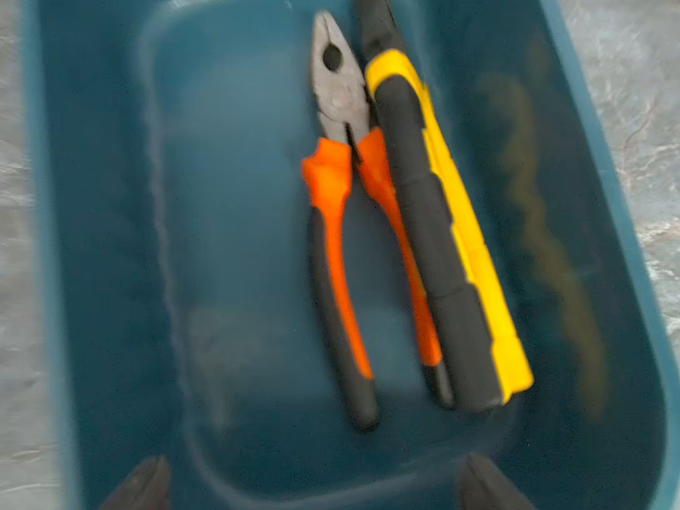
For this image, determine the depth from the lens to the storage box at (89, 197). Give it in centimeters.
13.6 centimeters
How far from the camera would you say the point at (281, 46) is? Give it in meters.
0.193 meters
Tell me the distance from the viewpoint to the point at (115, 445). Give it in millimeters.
124 millimeters
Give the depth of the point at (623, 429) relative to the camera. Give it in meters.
0.134 meters
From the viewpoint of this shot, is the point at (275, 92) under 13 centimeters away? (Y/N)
N
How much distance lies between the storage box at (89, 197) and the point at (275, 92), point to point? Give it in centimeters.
9.3 centimeters
